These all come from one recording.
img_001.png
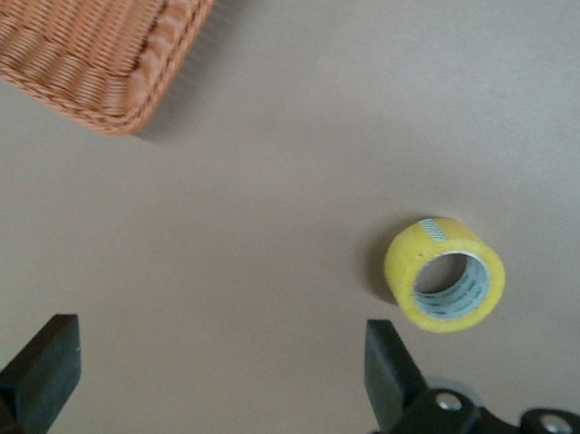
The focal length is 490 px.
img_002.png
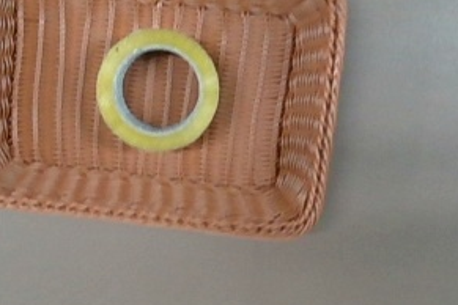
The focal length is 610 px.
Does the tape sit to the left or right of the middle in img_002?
Left
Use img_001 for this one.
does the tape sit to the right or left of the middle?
Right
